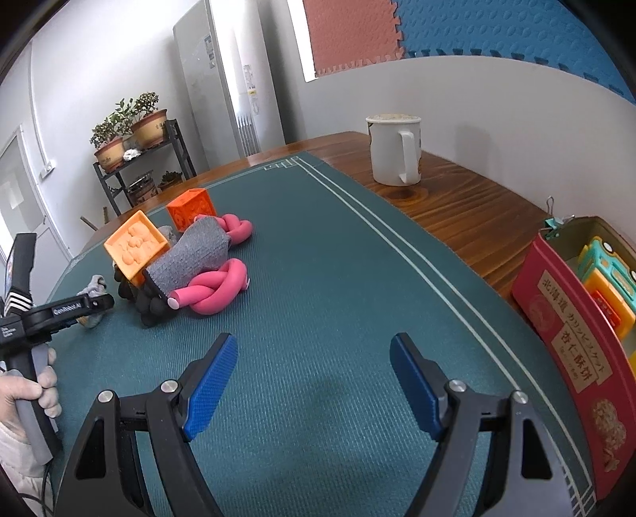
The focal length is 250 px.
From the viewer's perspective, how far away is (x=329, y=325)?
0.572 ft

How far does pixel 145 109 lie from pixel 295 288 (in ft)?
5.40

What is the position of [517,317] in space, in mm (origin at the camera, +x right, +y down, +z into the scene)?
(158, 36, 136)

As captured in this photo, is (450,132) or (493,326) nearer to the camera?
(493,326)

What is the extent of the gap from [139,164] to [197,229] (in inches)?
69.62

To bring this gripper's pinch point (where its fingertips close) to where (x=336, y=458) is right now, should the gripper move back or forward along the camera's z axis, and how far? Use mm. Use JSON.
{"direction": "back", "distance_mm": 26}

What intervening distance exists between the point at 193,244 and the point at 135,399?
0.17 metres

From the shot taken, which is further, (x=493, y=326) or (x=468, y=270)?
(x=468, y=270)

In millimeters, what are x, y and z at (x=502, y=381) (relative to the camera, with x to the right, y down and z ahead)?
(121, 71, 108)

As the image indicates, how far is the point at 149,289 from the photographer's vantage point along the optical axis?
186 millimetres

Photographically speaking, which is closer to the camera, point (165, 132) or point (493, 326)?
point (493, 326)

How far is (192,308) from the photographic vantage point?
195mm

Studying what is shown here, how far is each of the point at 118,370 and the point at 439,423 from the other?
0.26 meters

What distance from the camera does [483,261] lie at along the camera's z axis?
190 mm

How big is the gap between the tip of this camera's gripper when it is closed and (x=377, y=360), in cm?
4.8

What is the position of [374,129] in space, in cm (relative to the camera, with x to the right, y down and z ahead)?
(8.8, -19.8, 29.4)

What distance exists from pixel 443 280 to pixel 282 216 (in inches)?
8.36

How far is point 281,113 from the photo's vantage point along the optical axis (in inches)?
56.95

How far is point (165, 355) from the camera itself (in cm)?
17.5

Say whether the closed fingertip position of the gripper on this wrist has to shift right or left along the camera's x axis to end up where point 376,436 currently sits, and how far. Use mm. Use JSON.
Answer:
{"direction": "right", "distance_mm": 35}

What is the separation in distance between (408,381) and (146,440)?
18.1 cm

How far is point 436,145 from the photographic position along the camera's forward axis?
0.42 metres

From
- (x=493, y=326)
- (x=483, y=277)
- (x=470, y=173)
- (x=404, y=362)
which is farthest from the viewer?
(x=470, y=173)

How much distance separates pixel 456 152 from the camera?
0.38 m

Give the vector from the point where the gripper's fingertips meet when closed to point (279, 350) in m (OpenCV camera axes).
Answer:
(-0.024, 0.020, 0.036)

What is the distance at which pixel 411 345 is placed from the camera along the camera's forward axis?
0.310 feet

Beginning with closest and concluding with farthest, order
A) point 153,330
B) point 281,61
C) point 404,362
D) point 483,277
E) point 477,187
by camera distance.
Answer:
point 404,362, point 483,277, point 153,330, point 477,187, point 281,61
